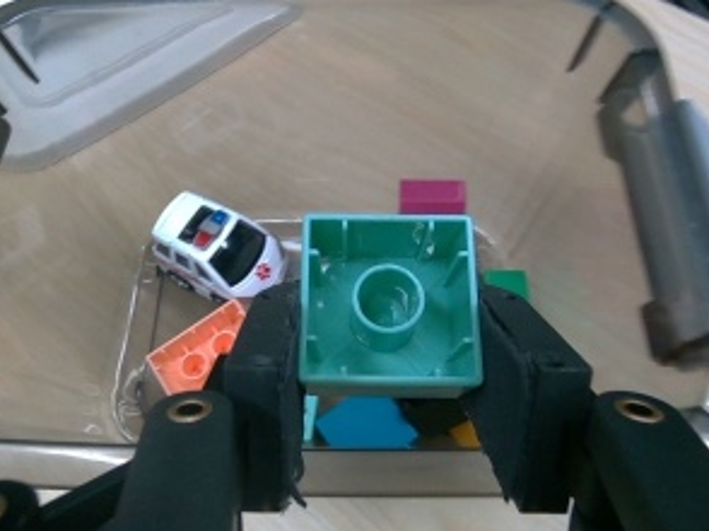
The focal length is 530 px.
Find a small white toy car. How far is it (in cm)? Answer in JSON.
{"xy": [218, 252], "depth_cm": 24.2}
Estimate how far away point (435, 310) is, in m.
0.104
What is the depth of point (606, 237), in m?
0.178
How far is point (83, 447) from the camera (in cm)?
12.2
